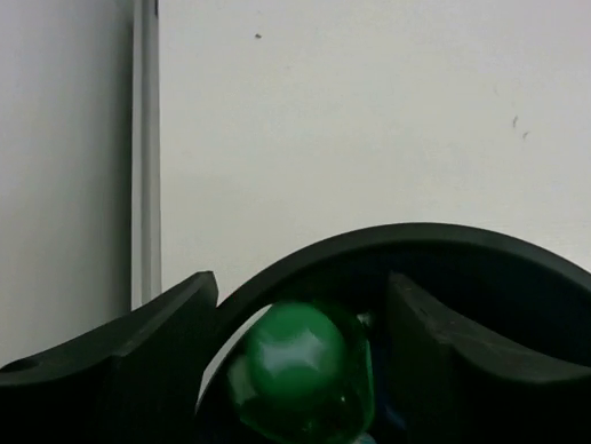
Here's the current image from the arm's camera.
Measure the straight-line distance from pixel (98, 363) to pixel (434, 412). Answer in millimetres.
They're about 66 millimetres apart.
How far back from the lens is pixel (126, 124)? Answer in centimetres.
That's 60.3 centimetres.
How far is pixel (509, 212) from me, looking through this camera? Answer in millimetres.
Roughly 403 millimetres from the viewpoint.
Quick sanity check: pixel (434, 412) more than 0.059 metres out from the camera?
Yes.
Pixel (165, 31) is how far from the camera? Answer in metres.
Its depth is about 0.485 metres.
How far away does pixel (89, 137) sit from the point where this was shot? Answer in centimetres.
Somewhere near 50.1 centimetres.
